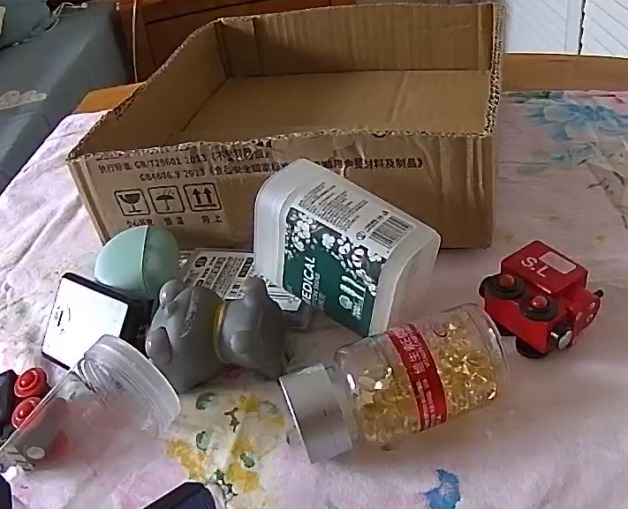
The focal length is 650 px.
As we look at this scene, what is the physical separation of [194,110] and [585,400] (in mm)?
396

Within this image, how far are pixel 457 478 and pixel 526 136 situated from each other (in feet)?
0.960

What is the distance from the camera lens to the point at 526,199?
1.336 feet

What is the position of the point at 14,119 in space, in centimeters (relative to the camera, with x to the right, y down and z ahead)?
(-46.3, -21.5, 92.4)

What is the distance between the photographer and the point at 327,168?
0.352 metres

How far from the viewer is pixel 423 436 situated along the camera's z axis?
28.2 cm

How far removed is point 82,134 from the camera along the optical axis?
599 mm

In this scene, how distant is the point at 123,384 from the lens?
0.932 ft

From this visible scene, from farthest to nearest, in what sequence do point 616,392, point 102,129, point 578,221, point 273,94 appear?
point 273,94 → point 102,129 → point 578,221 → point 616,392

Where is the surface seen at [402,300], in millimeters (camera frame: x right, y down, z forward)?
(41, 21, 308)

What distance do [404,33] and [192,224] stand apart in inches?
10.47

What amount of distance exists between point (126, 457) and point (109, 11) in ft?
3.917

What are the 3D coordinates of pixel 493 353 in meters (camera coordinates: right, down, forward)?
(0.075, 0.041, 0.266)

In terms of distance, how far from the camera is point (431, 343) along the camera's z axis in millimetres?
266

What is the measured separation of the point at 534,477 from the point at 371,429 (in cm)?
7.3

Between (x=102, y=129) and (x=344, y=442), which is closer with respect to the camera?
(x=344, y=442)

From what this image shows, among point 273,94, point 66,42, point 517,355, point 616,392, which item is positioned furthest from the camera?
point 66,42

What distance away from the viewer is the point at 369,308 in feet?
1.008

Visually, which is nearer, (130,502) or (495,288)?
(130,502)

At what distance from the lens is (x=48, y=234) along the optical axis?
47.4 centimetres

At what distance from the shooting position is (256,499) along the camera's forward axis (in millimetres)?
272

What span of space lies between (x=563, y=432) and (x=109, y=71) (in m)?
1.186

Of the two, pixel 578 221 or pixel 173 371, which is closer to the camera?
pixel 173 371
